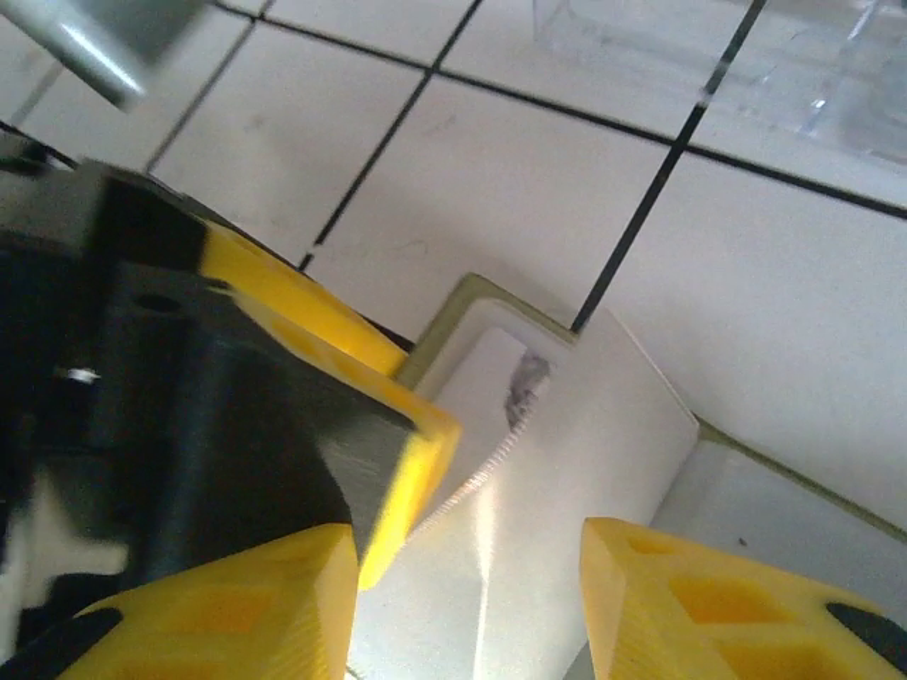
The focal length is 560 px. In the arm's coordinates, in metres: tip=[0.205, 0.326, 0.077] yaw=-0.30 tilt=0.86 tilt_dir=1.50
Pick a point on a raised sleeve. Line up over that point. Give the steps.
Raised sleeve: at (595, 469)
Spot straight below the gripper: (518, 554)
Offset right in the picture: about 0.021 m
Offset up in the picture: about 0.021 m
Picture right, in the arm's axes = (cos(yaw), sin(yaw)) = (cos(-0.30), sin(-0.30)) = (0.955, -0.296)
Picture up, in the arm's axes = (-sin(yaw), cos(yaw)) = (0.296, 0.955)
Move = offset right * picture right + offset up * picture up = 0.021 * (0.955, -0.296) + 0.021 * (0.296, 0.955) = (0.026, 0.014) m
New position = tip + move = (0.205, 0.326) + (0.026, 0.014) = (0.231, 0.340) m
Distance to move = sqrt(0.026^2 + 0.014^2) = 0.030 m
Lined up before the move (within 0.02 m)? 0.030 >= 0.02, so no
